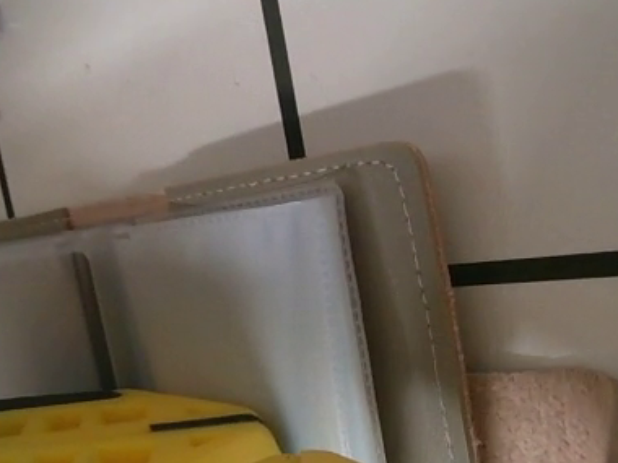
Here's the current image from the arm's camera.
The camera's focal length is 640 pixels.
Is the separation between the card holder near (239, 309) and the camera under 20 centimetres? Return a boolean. true
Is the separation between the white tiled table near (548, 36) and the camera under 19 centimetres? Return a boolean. true
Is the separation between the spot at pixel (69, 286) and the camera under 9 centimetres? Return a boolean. false
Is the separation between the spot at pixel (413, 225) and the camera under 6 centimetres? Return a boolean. false
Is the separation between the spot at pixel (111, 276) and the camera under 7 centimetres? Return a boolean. false
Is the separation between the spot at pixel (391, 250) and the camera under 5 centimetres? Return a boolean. false
